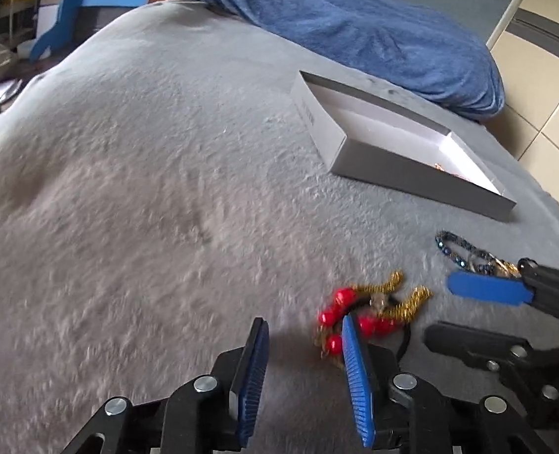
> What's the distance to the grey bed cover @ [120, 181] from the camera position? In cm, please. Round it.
16cm.
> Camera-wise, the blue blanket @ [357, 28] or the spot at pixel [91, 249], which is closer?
The spot at pixel [91, 249].
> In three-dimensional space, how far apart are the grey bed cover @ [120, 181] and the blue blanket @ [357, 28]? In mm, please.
991mm.
